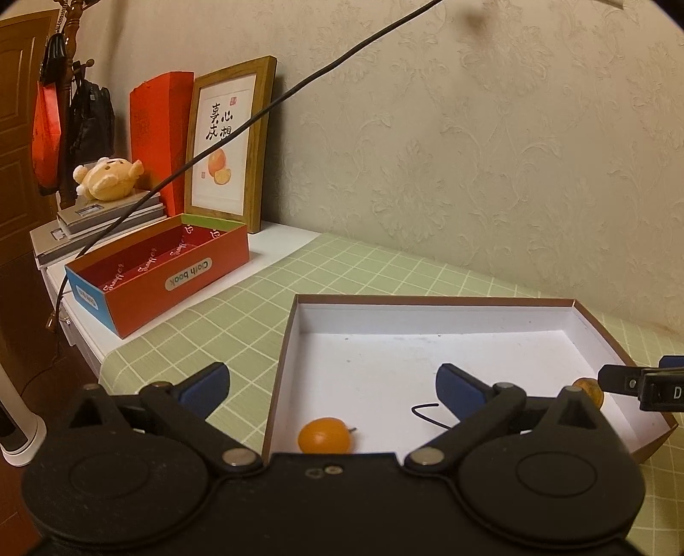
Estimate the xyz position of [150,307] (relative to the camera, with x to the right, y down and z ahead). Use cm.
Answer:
(-21.5, 2.0, 32.6)

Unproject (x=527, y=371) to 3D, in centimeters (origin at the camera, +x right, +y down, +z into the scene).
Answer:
(18.9, 8.0, 26.3)

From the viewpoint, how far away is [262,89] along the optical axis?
48.2 cm

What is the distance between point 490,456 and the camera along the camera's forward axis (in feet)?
0.18

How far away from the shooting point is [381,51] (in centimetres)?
40.1

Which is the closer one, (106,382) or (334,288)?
(106,382)

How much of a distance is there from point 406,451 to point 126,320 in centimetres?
31.0

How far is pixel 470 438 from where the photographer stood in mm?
65

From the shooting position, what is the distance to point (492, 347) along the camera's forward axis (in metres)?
0.30

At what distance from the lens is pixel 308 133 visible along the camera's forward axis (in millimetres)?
535

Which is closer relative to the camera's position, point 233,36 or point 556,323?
point 556,323

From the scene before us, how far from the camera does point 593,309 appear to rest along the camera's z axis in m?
0.36

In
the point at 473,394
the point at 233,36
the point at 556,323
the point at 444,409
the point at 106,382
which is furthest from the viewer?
the point at 233,36

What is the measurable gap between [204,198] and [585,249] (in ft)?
2.43

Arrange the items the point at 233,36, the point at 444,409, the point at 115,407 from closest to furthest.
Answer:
the point at 115,407 < the point at 444,409 < the point at 233,36

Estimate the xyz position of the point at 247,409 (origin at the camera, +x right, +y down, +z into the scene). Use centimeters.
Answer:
(-6.9, 9.5, 23.3)

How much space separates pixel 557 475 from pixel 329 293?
1.146ft

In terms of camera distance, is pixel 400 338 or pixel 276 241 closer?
pixel 400 338

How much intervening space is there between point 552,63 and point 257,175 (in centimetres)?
53.3

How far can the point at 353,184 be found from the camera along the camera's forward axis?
1.745 ft

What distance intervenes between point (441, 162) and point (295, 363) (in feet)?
1.20

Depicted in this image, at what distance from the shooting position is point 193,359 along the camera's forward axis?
278 mm

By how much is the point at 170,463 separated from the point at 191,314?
1.036 feet
